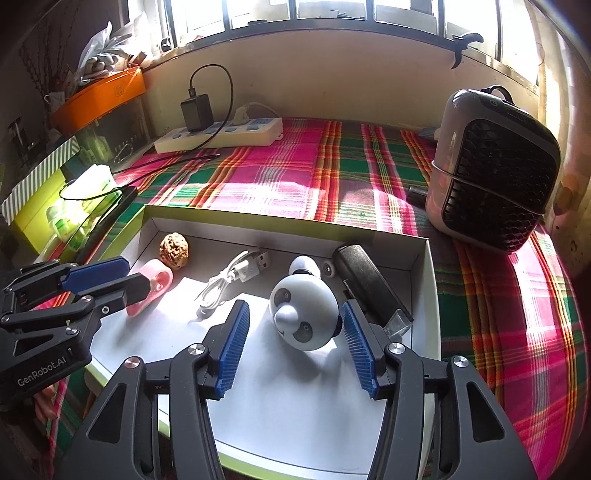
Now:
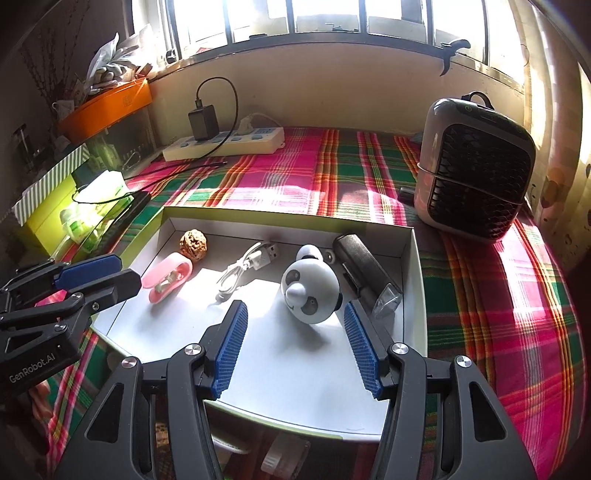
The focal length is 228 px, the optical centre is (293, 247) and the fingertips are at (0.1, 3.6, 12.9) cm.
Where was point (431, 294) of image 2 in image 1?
[443, 313]
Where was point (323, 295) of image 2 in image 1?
[319, 320]
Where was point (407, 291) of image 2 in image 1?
[417, 311]
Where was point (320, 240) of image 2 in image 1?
[318, 248]
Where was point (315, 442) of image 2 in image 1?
out of view
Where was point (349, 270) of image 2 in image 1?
[351, 289]
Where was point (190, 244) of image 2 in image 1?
[170, 250]
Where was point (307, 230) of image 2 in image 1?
[303, 237]
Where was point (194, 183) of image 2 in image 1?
[183, 178]
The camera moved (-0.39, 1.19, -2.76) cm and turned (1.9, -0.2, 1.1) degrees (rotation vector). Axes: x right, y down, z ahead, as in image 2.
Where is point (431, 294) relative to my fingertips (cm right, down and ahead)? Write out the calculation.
In image 1: (443, 313)
Lens distortion: too large to triangulate
Depth by eye ≈ 15.6 cm
Right of the camera ≈ 11.1 cm
Down from the camera ≈ 3.7 cm
Offset = (right, down, depth) - fingertips = (11.1, 3.7, 15.6) - (0.1, 3.6, 12.9) = (11.0, 0.1, 2.7) cm
Between the fingers? no
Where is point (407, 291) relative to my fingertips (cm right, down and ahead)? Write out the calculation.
In image 1: (417, 311)
Lens distortion: too large to triangulate
Depth by eye ≈ 14.8 cm
Right of the camera ≈ 8.2 cm
Down from the camera ≈ 3.2 cm
Offset = (right, down, depth) - fingertips = (8.2, 3.2, 14.8) - (0.1, 3.6, 12.9) = (8.1, -0.4, 1.9) cm
Between the fingers? no
